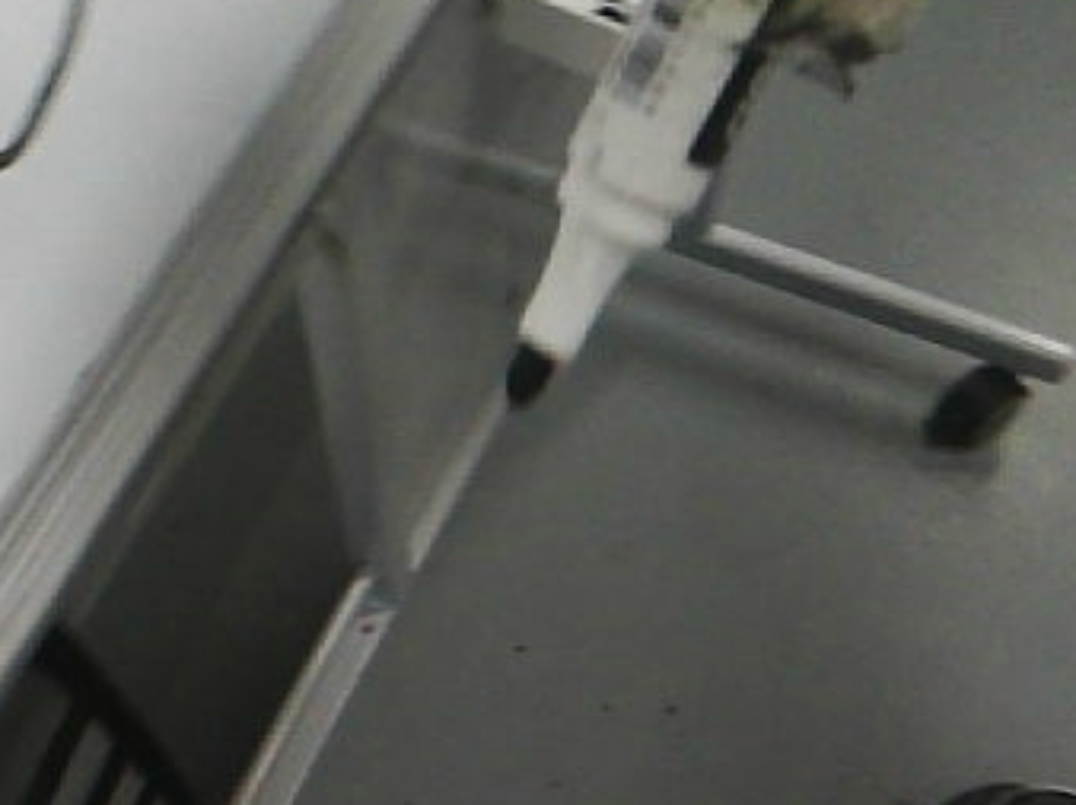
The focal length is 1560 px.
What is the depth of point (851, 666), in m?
1.10
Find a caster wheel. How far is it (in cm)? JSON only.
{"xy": [988, 396], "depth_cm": 113.5}
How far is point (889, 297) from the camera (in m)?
1.14
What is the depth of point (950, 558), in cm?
113.1
